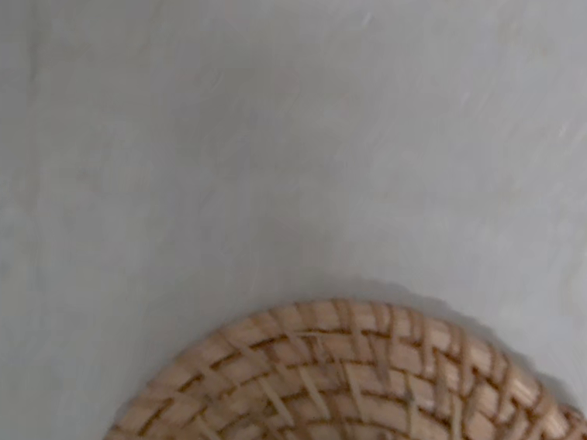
Depth to pixel (298, 345), please. Answer in inches. Tell me briefly. -> It's about 3 inches away.
Estimate the distance that separates pixel (27, 298) and pixel (323, 369). Answer in inches. Tell me briefly. -> I'd say 2 inches.
Pixel (323, 369) — depth (inches)? Tell me briefly. -> 3 inches from the camera.
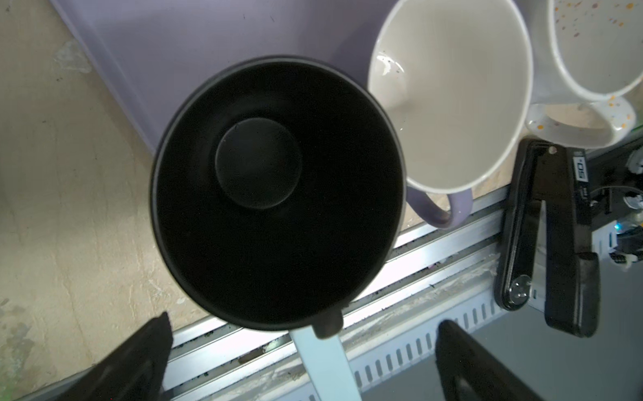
Depth to pixel (135, 61), please. Answer in inches. Tell me briefly. -> It's about 6 inches away.
Estimate the distance that separates pixel (435, 310) and pixel (542, 74). Answer in inches. Tell me briefly. -> I'd say 8 inches.
Pixel (9, 65) — depth (inches)? Tell me briefly. -> 5 inches from the camera.
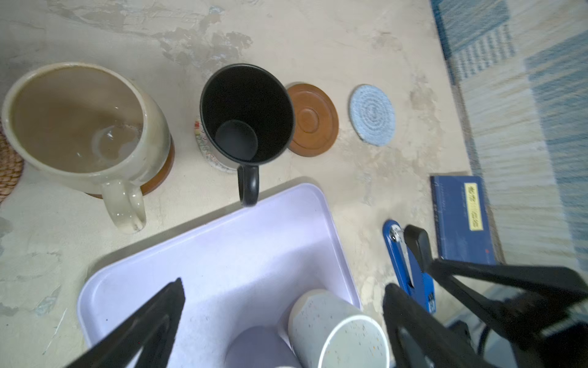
Depth to pixel (392, 201), please. Answer in inches. Tell me briefly. -> It's about 15 inches away.
Estimate the distance that separates pixel (474, 26) and pixel (183, 267). Answer in inches. Tell me briefly. -> I'd say 28 inches.
Pixel (338, 178) — depth (inches)? Tell me briefly. -> 13 inches from the camera.
